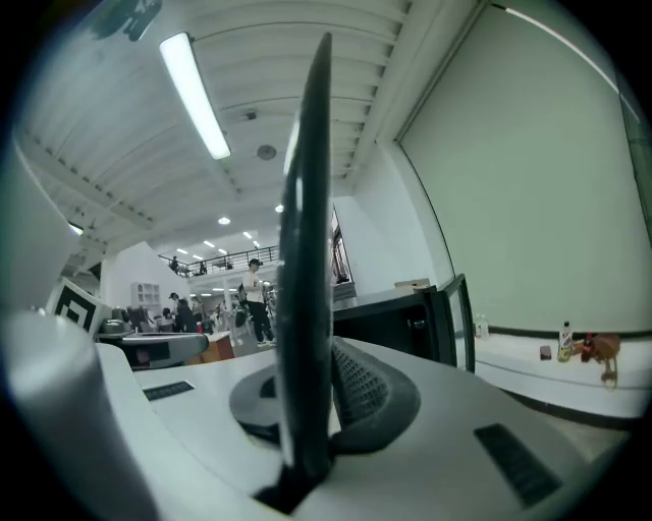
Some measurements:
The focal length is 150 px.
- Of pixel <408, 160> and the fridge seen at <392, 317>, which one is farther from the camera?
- My answer is pixel <408, 160>.
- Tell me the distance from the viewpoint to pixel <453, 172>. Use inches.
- I'd estimate 41.5 in.
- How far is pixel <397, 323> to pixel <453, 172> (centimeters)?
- Close to 147.8 cm.
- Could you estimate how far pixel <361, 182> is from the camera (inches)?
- Somewhere near 95.8 in.
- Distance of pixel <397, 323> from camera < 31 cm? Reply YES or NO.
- NO.
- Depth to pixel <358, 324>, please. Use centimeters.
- Somewhere near 50.0 cm.
